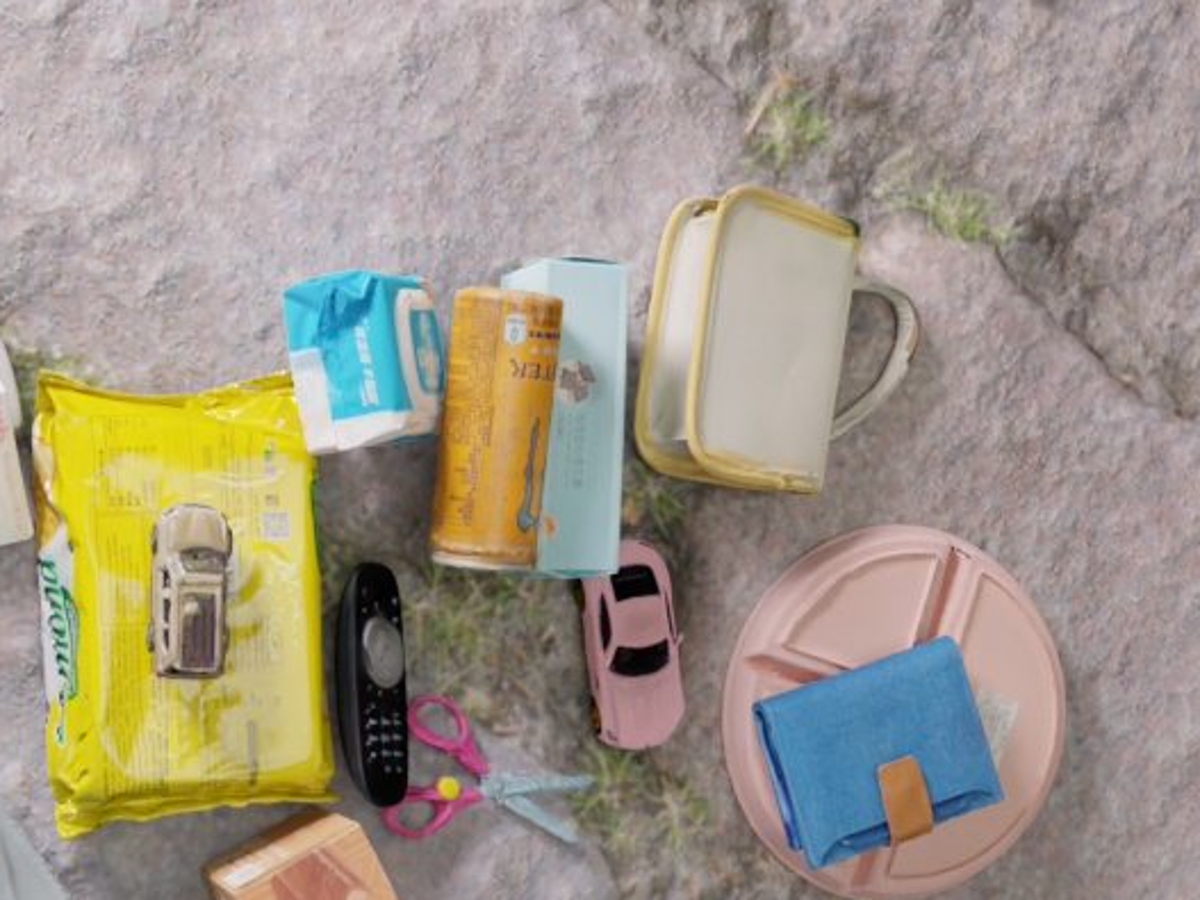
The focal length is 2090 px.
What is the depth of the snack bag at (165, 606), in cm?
111.5
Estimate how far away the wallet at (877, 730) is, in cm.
121.9
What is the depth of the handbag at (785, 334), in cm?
121.4
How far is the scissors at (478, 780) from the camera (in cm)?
119.6
